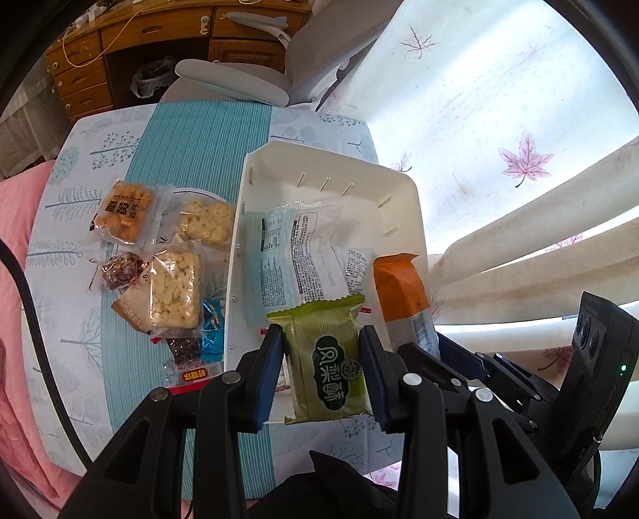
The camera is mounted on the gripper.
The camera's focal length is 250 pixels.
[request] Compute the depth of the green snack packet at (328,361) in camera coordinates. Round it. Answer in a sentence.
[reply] That's 11 cm.
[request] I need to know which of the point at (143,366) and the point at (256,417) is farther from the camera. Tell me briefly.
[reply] Probably the point at (143,366).
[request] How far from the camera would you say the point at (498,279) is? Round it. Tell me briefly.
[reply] Roughly 22 cm from the viewpoint.
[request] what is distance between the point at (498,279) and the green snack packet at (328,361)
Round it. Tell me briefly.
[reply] About 22 cm, straight-line.
